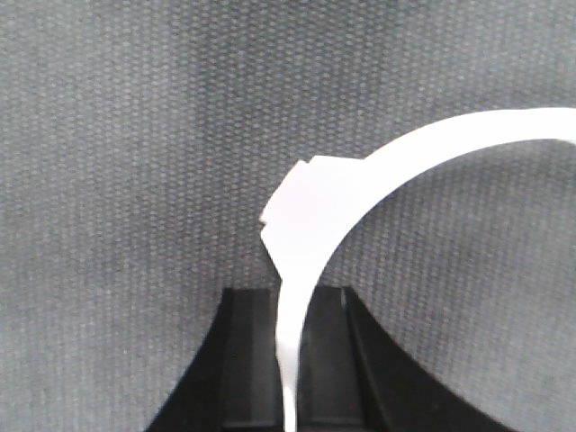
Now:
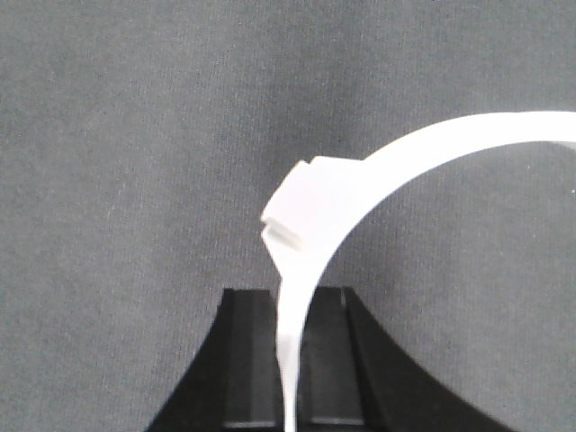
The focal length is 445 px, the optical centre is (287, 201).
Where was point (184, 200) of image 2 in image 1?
[27, 168]
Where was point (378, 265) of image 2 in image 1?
[456, 297]
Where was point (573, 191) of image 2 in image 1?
out of view
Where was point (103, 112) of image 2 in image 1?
out of view
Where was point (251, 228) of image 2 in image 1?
[180, 225]
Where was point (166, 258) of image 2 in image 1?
[13, 290]
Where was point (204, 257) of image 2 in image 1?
[90, 288]
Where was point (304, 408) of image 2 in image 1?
on the gripper
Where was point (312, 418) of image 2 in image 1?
on the gripper
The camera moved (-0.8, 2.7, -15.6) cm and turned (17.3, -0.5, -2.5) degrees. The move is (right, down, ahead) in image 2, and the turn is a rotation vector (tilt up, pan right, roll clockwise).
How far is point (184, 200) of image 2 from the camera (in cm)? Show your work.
Same point in image 1: (27, 168)
Lens distortion: small
Without the rotation = (27, 168) rotated by (-17.3, 0.5, 2.5) degrees = (26, 292)
Disparity in x = 26 - 184 = -158 px
Pixels from centre = 26 - 287 = -261 px
Depth = (focal length * move right - pixels from centre * move ahead) / disparity = (445 * (-0.8) - (-261) * (-15.6)) / (-158) = (-356 - 4071.6) / (-158) = -4427.6 / (-158) = 28.0 cm
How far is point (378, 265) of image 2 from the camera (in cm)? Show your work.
Same point in image 1: (456, 297)
Lens distortion: small
Without the rotation = (456, 297) rotated by (-17.3, 0.5, 2.5) degrees = (474, 462)
Disparity in y = 462 - 265 = 197 px
Pixels from centre = 462 - 201 = 261 px
Depth = (focal length * move down - pixels from centre * move ahead) / disparity = (445 * 2.7 - 261 * (-15.6)) / 197 = (1201.5 - (-4071.6)) / 197 = 5273.1 / 197 = 26.8 cm
